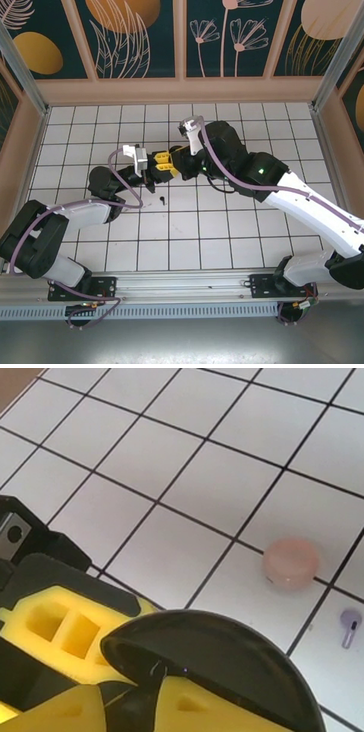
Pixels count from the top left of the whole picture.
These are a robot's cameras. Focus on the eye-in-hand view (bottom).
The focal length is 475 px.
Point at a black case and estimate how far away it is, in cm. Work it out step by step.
Location: (216, 657)
Endpoints: (114, 629), (310, 691)
Size in the image = √((310 - 114)² + (691 - 629)²) = 206 px
True size ≈ 3.9 cm
Depth = focal length × true size / size in the image = 475 × 3.9 / 206 = 9.0 cm
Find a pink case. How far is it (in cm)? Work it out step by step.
Location: (291, 562)
Endpoints: (262, 564), (319, 564)
Size in the image = 319 - 262 = 57 px
True size ≈ 4.9 cm
Depth = focal length × true size / size in the image = 475 × 4.9 / 57 = 40.8 cm
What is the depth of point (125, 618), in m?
0.12
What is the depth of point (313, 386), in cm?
55.0
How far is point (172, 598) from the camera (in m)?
0.46
